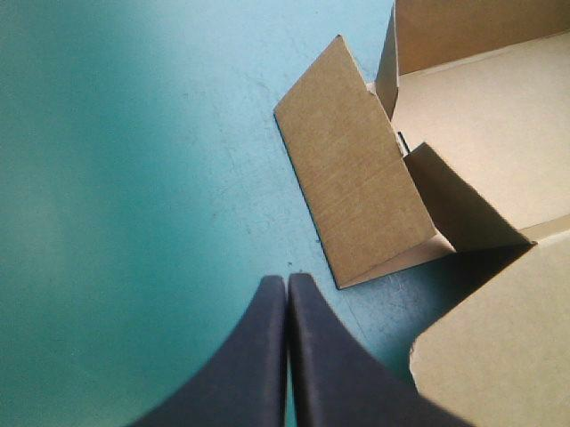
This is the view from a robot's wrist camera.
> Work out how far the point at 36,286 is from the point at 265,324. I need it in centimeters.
about 33.7 cm
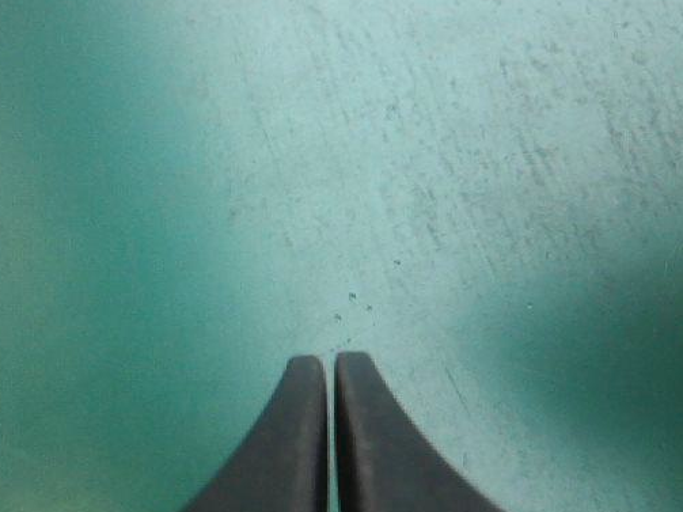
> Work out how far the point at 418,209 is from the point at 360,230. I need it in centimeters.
about 3.4 cm
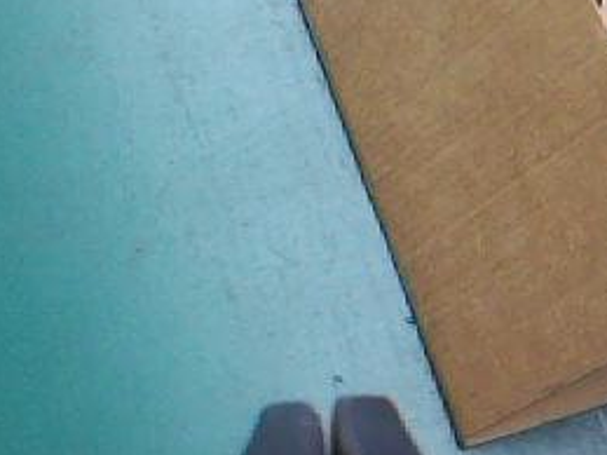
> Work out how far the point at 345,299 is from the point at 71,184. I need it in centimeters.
about 10.2 cm
